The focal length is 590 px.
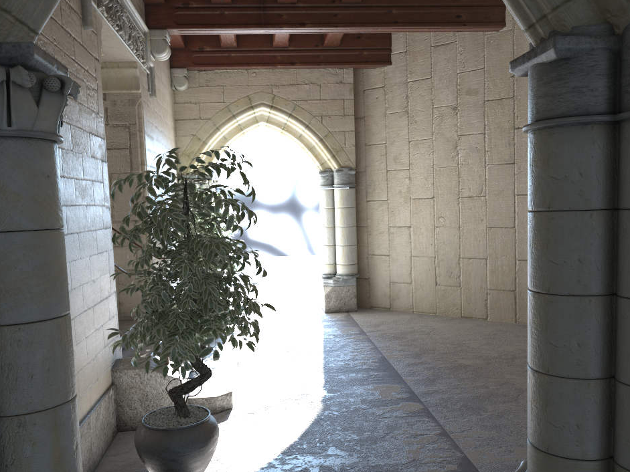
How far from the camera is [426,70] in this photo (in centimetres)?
681

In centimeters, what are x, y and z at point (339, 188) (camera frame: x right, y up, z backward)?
(29, 57, -723)

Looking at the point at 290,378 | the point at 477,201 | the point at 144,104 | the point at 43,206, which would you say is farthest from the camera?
the point at 477,201

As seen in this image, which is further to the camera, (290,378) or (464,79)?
(464,79)

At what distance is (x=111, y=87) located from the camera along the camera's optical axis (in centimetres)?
491

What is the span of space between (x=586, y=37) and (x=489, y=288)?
17.0 feet

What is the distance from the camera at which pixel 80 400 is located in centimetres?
290

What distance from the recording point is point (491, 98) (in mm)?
6347

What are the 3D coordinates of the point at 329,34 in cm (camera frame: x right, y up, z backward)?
(15, 218, -653)

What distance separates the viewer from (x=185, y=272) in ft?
8.36

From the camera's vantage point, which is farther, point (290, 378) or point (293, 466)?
point (290, 378)

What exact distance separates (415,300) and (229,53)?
11.8 ft

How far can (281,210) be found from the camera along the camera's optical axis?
9040 millimetres

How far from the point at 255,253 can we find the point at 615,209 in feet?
5.59

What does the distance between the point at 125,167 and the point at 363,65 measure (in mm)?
3299

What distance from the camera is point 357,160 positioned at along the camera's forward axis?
7.47 m

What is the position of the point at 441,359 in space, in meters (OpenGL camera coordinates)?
(1.06, -1.04, -4.95)

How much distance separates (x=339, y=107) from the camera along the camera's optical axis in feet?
23.6

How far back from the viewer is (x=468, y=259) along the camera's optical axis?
260 inches

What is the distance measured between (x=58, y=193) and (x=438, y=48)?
230 inches

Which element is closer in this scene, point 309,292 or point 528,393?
point 528,393

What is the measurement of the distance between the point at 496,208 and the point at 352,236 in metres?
1.75

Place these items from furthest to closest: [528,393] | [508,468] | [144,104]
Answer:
1. [144,104]
2. [508,468]
3. [528,393]
